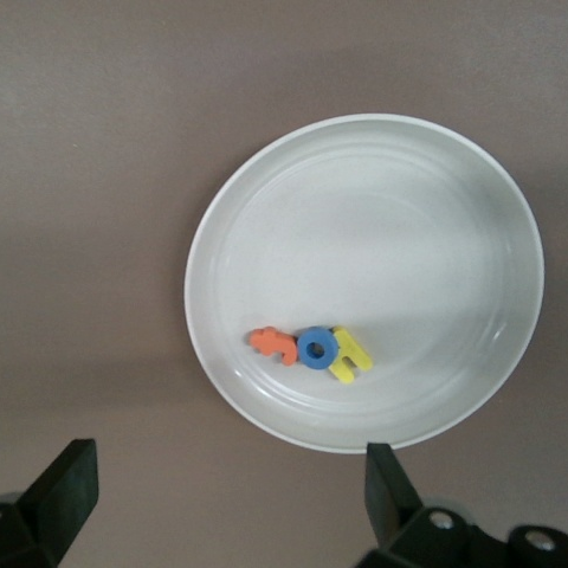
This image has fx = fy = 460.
How far must you still advance to be level with the beige plate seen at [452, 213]?
(A) 0.271 m
(B) 0.061 m
(C) 0.100 m
(D) 0.165 m
C

is the beige plate more right than the gripper fingers
(A) Yes
(B) No
A

Which vertical way does the arm shift, in its camera's picture, to aim straight at the beige plate?
(A) up
(B) down
A

